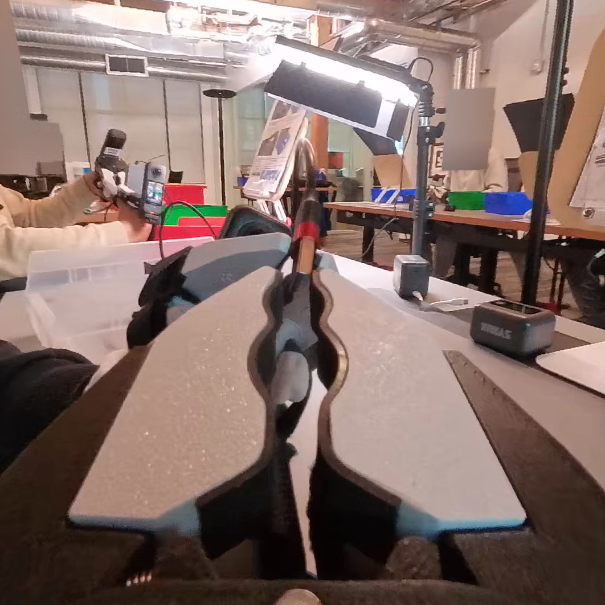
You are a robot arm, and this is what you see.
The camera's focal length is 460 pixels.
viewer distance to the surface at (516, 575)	6 cm.
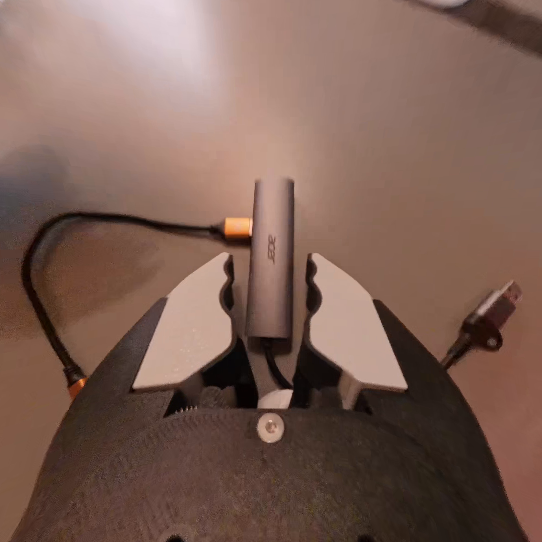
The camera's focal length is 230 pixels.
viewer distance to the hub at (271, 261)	14 cm.
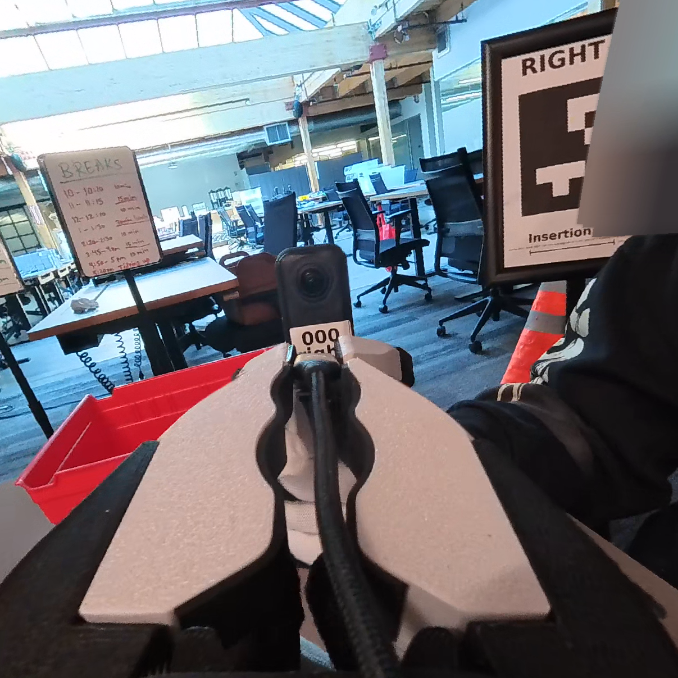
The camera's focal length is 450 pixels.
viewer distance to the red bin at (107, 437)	54 cm.
